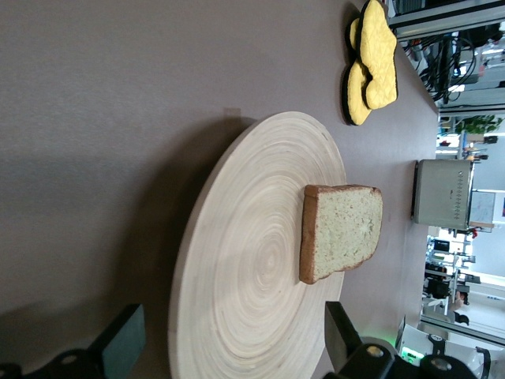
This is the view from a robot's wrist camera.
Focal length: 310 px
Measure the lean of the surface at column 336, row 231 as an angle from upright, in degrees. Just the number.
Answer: 70
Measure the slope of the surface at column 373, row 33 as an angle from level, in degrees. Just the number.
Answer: 3
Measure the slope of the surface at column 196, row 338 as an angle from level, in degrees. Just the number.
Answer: 23
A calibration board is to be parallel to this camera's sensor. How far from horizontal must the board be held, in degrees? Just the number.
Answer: 54
